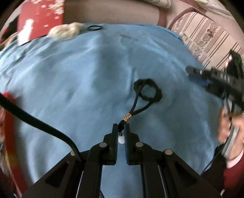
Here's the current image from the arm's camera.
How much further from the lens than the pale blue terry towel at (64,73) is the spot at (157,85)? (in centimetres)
4.5
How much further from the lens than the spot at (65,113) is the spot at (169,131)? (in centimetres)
2.6
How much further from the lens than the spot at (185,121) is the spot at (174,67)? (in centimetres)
7.6
